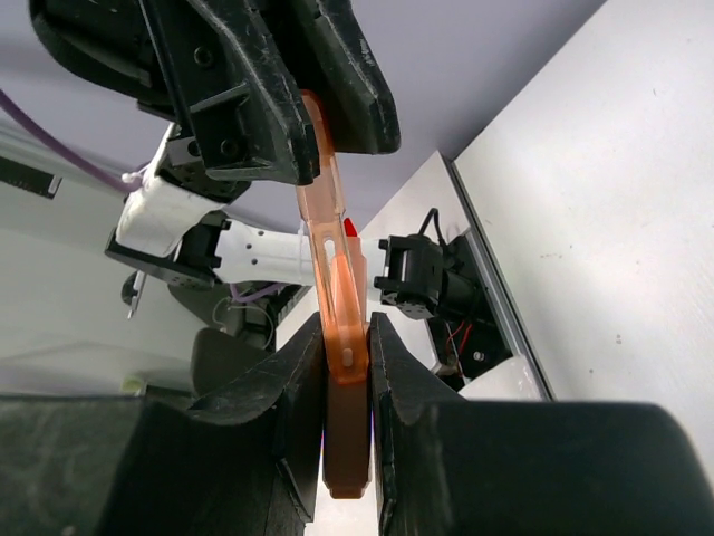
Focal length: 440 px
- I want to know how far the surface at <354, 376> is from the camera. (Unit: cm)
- 11.8 cm
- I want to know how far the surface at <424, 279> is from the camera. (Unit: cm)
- 49.0 cm
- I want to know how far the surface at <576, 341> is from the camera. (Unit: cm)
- 44.8 cm
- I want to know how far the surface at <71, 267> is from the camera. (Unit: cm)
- 244.5 cm
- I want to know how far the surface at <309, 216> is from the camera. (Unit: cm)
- 12.7 cm
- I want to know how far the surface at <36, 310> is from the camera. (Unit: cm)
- 236.8 cm
